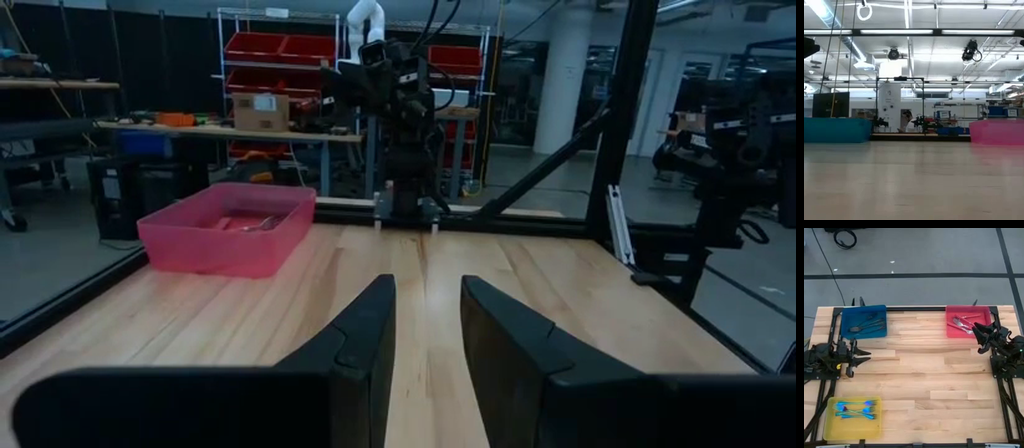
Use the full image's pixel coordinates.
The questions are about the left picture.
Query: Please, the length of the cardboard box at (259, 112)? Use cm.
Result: 36 cm
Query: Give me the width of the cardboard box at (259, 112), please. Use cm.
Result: 23 cm
